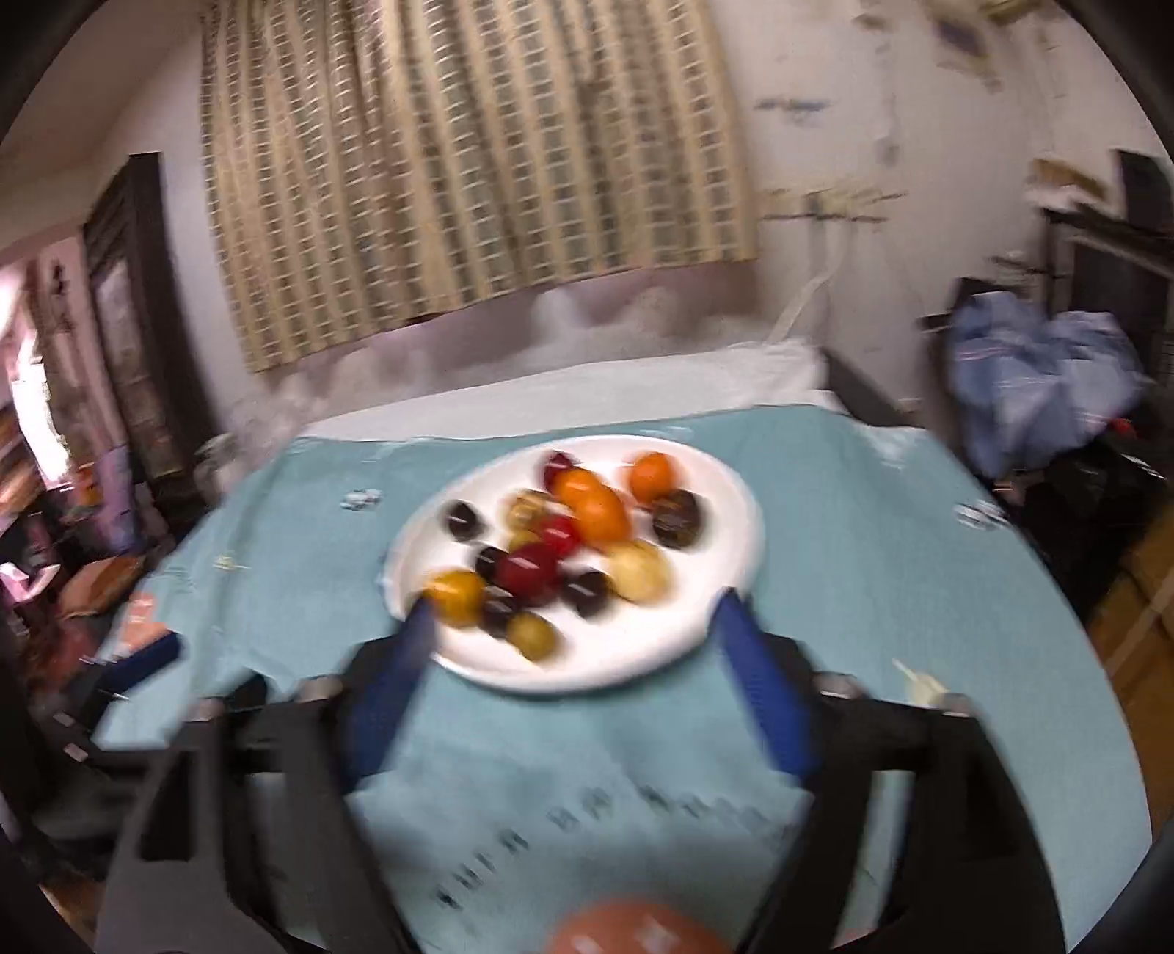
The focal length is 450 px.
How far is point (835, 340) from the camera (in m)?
1.003
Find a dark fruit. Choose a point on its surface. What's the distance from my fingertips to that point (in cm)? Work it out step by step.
Where the fingertips would meet: at (585, 604), depth ≈ 12.9 cm
Dark fruit: at (588, 591), depth ≈ 26.3 cm
Ahead = object depth - fingertip depth = 26.3 - 12.9 = 13.4 cm
Right of the fingertips ≈ 0.3 cm
Down from the fingertips ≈ 2.9 cm
Total distance = √(ahead² + right² + down²) = √(13.4² + 0.3² + 2.9²) = 13.7 cm
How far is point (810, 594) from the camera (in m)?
0.231
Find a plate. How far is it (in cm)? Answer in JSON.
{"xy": [613, 647], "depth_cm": 24.7}
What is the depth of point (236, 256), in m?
0.941
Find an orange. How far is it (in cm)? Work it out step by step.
Position in the image: (601, 514)
Edge pixels: (576, 526), (625, 507)
Span in pixels = √((625 - 576)² + (526 - 507)²) = 53 px
True span ≈ 3.6 cm
Distance = focal length × true span / span in pixels = 450 × 3.6 / 53 = 30.6 cm
